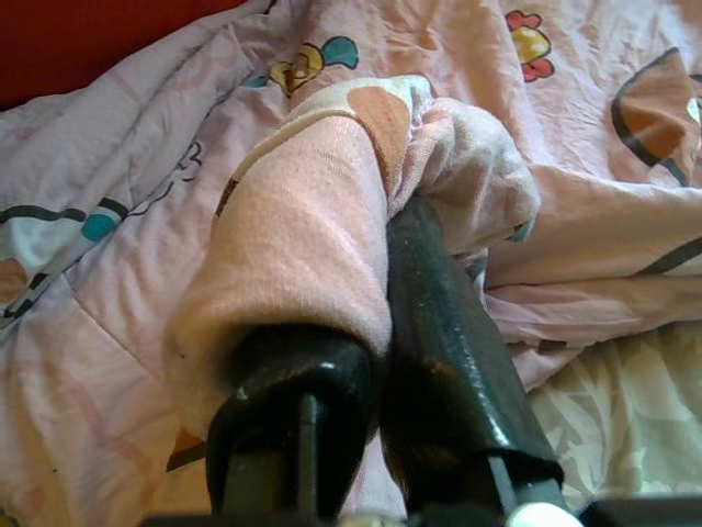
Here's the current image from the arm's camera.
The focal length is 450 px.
sensor-to-spot at (574, 158) distance (cm) = 40.2
sensor-to-spot at (518, 495) distance (cm) = 6.3
sensor-to-spot at (669, 223) distance (cm) = 28.1
sensor-to-spot at (142, 326) distance (cm) = 33.7
sensor-to-spot at (225, 436) distance (cm) = 6.8
sensor-to-spot at (349, 99) distance (cm) = 7.8
camera depth of the spot at (528, 343) (cm) = 30.1
the spot at (574, 158) to the spot at (518, 495) dist (cm) = 40.8
